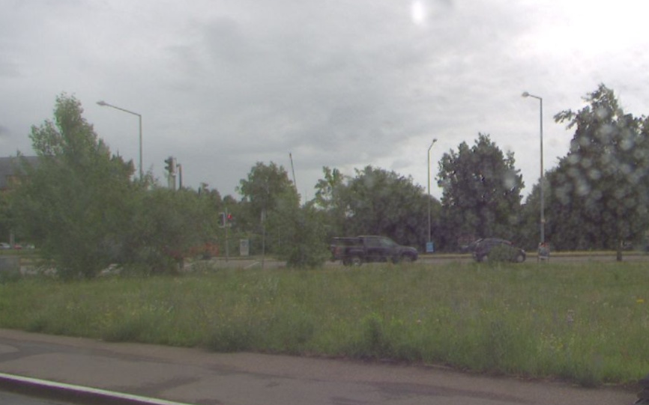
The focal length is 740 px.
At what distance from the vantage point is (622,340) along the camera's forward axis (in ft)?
28.2

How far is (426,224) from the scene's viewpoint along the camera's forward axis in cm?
7198

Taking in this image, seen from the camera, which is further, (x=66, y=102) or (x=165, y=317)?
(x=66, y=102)

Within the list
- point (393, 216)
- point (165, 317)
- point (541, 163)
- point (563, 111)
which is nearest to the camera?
point (165, 317)

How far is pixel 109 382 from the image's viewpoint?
26.9ft

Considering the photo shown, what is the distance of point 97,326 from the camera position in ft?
37.8

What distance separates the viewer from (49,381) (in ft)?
27.9

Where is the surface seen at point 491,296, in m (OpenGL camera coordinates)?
(4.10, -2.19, -17.58)

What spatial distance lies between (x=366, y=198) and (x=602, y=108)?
2617 centimetres

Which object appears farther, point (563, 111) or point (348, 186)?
point (348, 186)

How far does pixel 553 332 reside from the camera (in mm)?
9420

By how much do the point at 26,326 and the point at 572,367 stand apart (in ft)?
31.1

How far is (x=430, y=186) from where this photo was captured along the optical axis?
6807cm

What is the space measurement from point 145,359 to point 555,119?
39.7 meters

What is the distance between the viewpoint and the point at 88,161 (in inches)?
1046

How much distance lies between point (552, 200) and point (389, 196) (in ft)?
53.1

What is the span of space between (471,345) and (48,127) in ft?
69.9

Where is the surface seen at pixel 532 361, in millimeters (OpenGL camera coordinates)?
(2200, -1617, -7501)

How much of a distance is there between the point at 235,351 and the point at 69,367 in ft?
6.30

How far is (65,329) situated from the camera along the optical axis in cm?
1240

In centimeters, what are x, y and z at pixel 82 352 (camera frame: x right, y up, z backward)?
(-313, -193, -1034)

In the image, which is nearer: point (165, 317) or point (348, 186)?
point (165, 317)

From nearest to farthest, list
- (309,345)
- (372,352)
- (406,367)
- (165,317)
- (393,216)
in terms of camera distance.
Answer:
(406,367) → (372,352) → (309,345) → (165,317) → (393,216)
